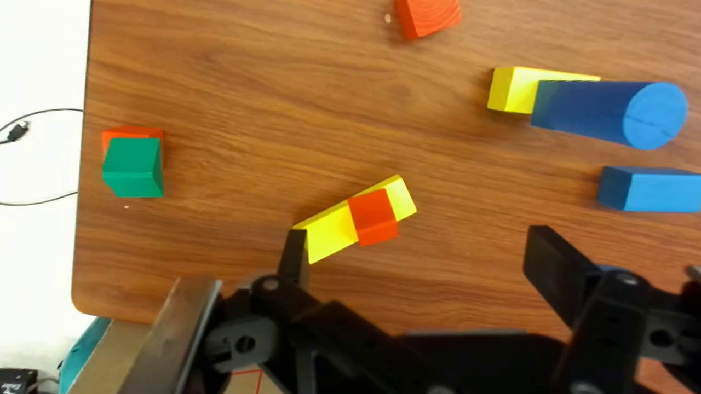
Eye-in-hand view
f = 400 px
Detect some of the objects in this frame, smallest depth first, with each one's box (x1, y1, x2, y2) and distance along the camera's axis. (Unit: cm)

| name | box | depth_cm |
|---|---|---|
| blue cylinder | [531, 81, 688, 150] | 18.2 |
| green cube | [102, 138, 164, 198] | 24.5 |
| yellow block | [487, 67, 601, 114] | 26.5 |
| red cube | [348, 188, 398, 246] | 27.5 |
| blue rectangular block | [597, 166, 701, 212] | 29.9 |
| yellow block | [292, 175, 417, 264] | 30.2 |
| black cable | [0, 108, 83, 206] | 102.6 |

